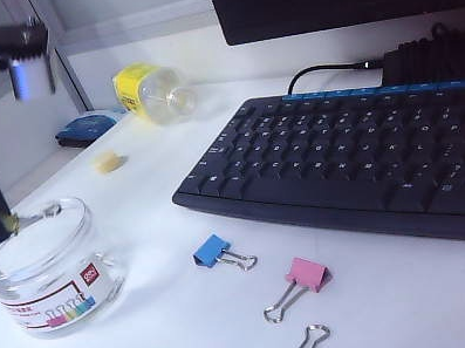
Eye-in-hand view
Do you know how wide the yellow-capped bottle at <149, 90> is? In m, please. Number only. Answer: 0.07
